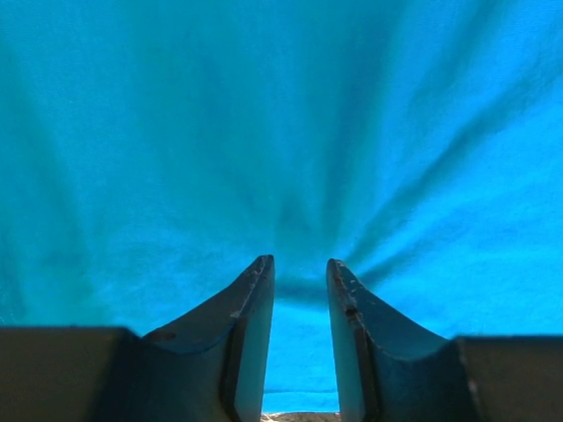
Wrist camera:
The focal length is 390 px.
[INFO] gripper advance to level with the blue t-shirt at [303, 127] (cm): 2.6
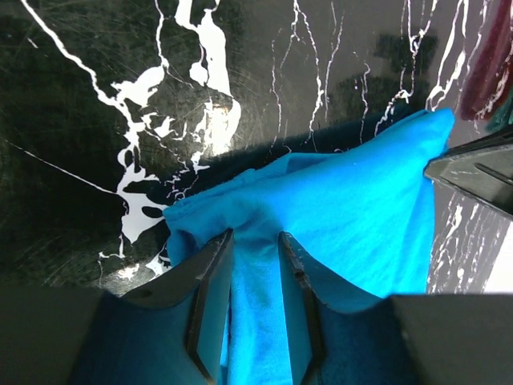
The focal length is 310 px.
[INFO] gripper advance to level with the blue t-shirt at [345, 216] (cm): 2.6
